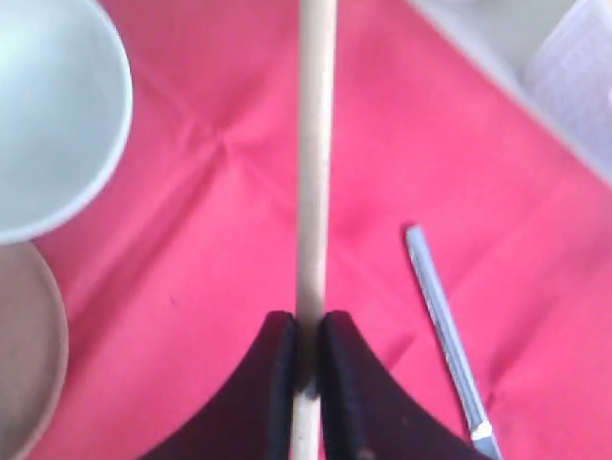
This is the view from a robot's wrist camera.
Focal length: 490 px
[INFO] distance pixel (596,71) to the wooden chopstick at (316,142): 8.2 inches
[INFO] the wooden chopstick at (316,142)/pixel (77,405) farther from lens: pixel (77,405)
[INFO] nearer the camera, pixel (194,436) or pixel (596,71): pixel (194,436)
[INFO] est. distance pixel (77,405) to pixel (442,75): 11.0 inches
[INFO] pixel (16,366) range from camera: 10.7 inches
